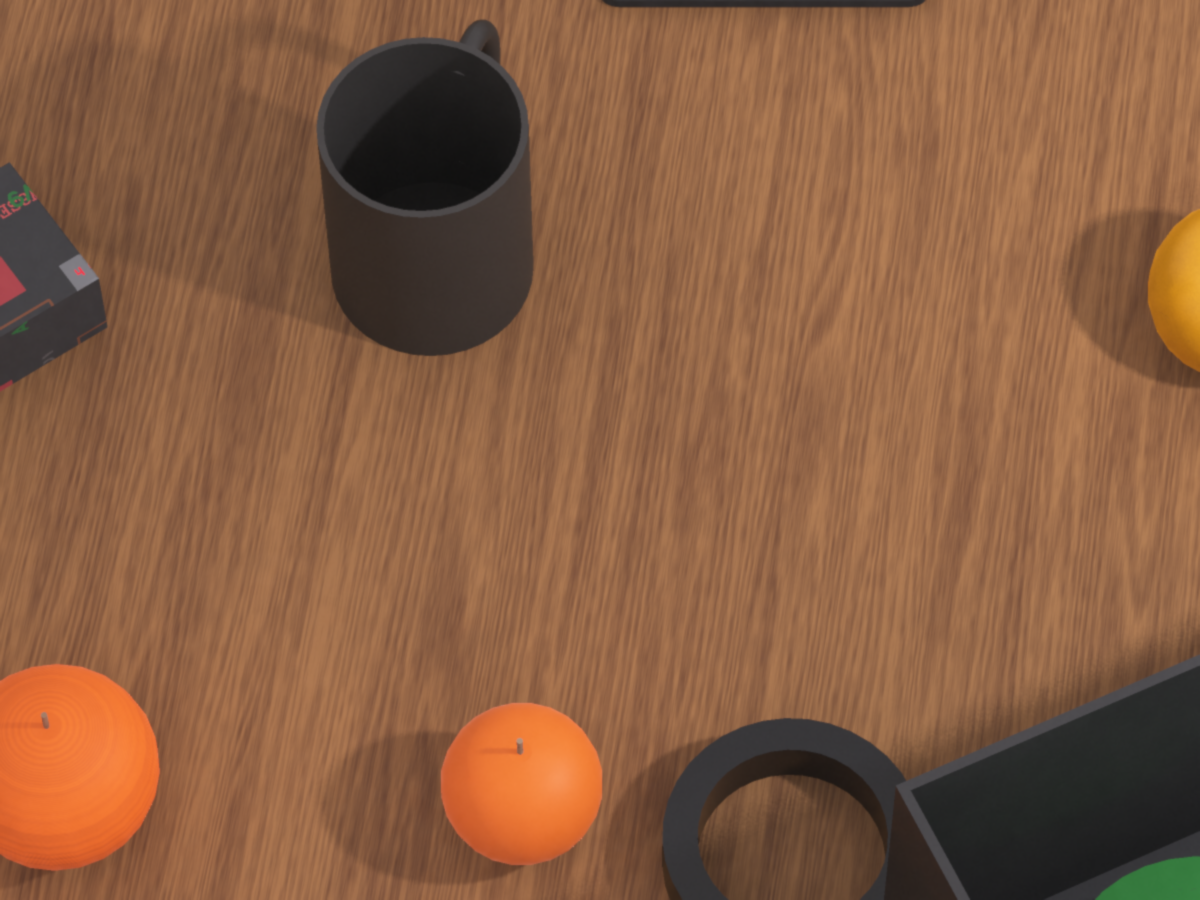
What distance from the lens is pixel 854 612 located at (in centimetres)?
214.4

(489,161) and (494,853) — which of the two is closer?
(494,853)

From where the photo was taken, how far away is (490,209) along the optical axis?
6.948 ft

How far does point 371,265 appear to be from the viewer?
84.63 inches

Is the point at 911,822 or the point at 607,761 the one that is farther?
the point at 607,761

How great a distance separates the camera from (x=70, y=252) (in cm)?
218.0

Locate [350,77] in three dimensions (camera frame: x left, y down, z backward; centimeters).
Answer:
(10.3, -15.4, -214.1)

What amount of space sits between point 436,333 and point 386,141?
8.6cm

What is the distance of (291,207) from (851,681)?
0.329 meters

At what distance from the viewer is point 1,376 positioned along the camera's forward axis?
7.174 feet

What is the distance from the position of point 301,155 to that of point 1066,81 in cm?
33.6

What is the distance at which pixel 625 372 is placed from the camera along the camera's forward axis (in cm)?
219.9

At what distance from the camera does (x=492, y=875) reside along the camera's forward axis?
2.089 m

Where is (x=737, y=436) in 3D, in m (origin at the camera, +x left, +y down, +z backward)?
(-0.058, -0.006, -2.184)

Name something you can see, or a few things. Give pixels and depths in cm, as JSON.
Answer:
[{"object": "mug", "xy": [427, 158], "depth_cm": 222.3}]

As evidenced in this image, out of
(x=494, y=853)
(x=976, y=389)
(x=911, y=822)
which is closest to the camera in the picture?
(x=911, y=822)

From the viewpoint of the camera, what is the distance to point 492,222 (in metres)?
2.128

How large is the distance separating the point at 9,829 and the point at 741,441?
0.359 m
